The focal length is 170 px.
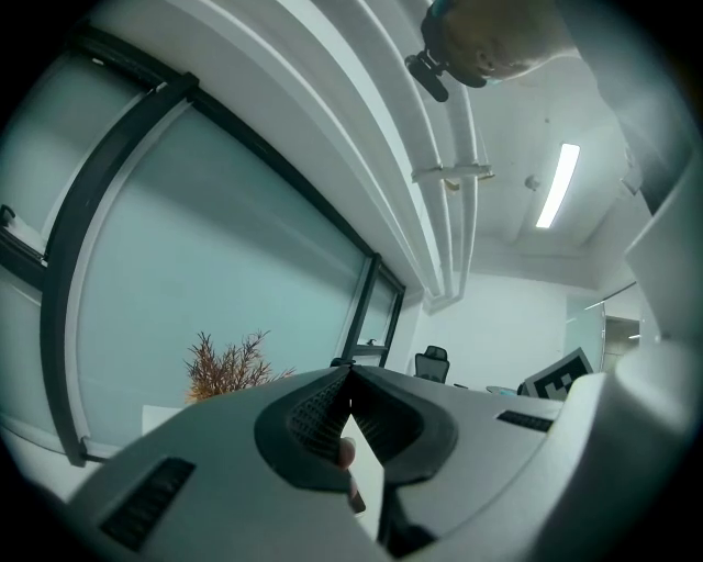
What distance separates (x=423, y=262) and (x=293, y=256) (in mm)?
1506

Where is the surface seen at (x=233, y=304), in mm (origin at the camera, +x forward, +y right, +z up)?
(673, -539, -99)

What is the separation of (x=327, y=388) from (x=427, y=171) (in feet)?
3.443

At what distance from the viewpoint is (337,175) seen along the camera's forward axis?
74.9 centimetres

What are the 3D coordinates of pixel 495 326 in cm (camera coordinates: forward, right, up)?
(211.5, 233.0, -69.6)

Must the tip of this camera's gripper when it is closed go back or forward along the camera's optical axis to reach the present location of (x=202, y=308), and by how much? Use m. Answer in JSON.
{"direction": "forward", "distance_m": 0.454}

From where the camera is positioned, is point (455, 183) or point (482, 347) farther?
point (482, 347)

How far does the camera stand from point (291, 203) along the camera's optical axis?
2.800 feet

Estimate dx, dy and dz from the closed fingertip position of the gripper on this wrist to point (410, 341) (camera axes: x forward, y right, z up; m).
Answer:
(1.828, 0.738, -0.679)

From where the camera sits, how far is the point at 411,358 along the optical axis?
212.9 centimetres

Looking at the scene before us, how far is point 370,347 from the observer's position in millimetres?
1680

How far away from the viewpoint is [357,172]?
73.0cm

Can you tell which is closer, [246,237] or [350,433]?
[350,433]

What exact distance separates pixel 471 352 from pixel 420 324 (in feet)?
3.834

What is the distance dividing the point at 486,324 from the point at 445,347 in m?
0.770

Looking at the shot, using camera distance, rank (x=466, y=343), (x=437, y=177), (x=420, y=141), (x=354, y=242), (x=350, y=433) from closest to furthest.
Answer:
(x=350, y=433), (x=420, y=141), (x=437, y=177), (x=354, y=242), (x=466, y=343)

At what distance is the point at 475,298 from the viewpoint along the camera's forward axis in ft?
7.998

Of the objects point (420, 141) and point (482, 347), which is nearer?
point (420, 141)

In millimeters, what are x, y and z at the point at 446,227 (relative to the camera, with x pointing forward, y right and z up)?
(1149, 745, 431)

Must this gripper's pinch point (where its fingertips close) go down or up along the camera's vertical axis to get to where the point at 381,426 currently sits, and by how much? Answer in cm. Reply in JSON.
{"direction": "down", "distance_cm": 2.4}

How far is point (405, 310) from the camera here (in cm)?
209.5

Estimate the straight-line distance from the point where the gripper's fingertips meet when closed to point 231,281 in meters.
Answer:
0.776

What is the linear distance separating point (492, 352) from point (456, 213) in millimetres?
2372

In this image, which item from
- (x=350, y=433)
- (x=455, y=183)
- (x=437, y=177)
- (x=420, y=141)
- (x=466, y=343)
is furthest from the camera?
(x=466, y=343)

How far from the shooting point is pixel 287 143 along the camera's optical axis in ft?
2.006

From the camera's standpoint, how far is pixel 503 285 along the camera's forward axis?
223.2 centimetres

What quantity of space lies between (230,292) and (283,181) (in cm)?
64.0
